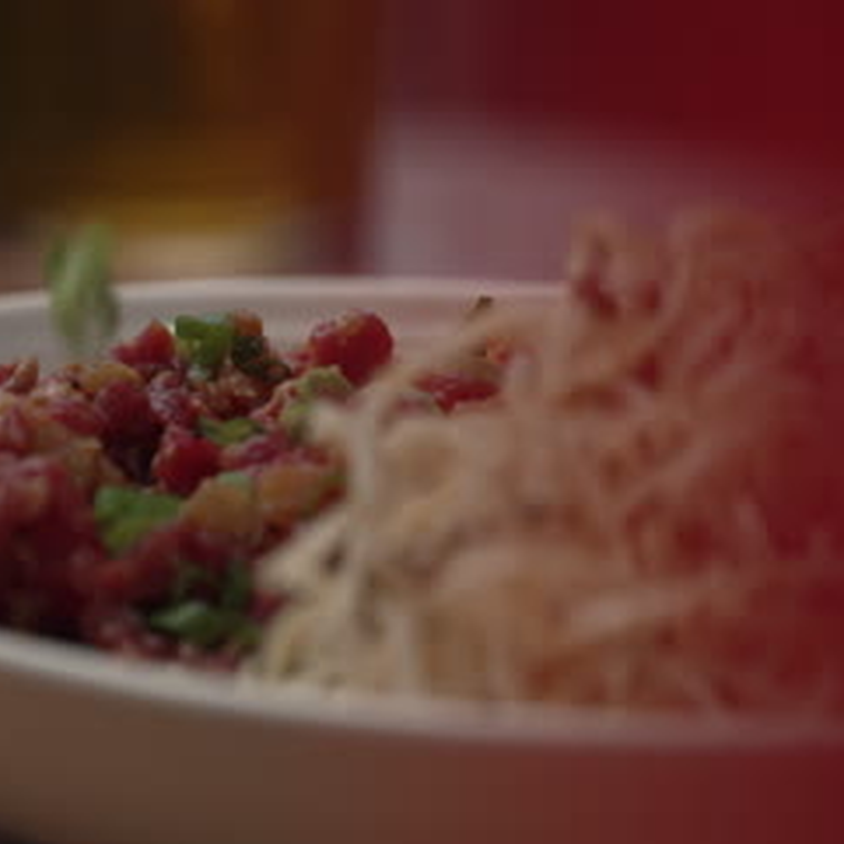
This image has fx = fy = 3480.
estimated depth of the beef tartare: 49 cm
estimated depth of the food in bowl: 43 cm
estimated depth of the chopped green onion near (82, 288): 59 cm
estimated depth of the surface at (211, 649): 46 cm
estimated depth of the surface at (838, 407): 45 cm
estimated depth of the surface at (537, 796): 39 cm
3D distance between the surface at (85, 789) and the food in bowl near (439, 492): 6 cm
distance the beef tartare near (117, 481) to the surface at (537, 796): 12 cm
